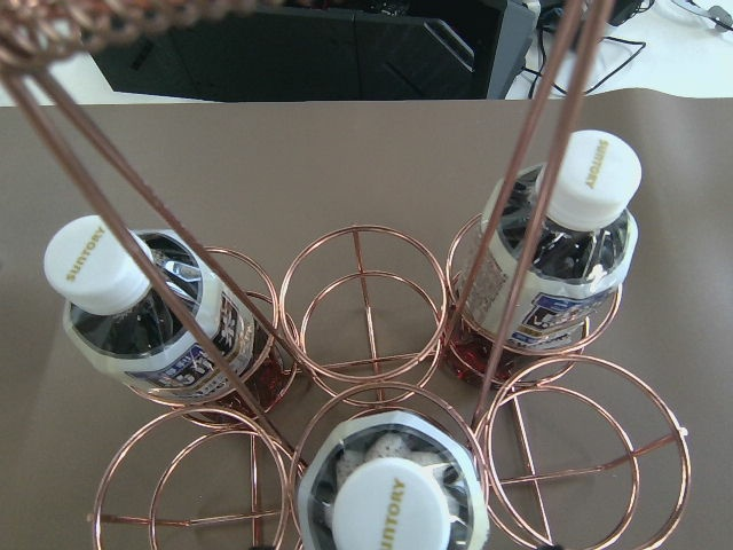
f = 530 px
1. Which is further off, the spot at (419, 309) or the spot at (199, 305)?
spot at (419, 309)
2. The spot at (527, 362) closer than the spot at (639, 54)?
yes
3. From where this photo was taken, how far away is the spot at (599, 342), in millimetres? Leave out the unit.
371
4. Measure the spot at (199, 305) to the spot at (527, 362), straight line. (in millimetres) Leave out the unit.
191
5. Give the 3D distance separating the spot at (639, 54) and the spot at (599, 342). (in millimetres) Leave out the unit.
583
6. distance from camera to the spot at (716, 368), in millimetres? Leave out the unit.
358
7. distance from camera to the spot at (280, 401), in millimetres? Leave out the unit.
366
